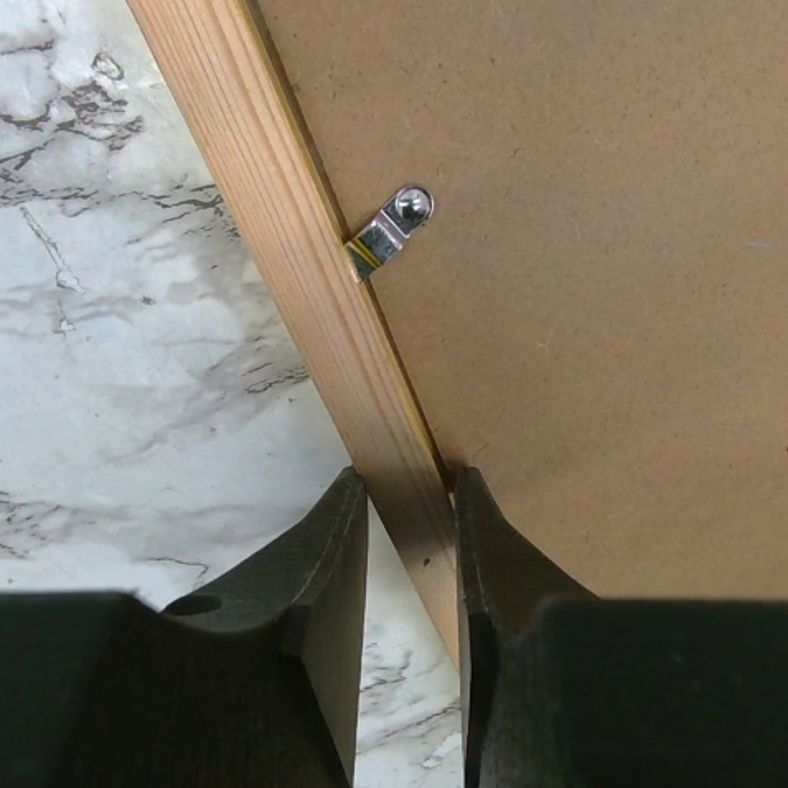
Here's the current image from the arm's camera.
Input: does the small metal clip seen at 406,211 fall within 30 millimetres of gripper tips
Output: Nope
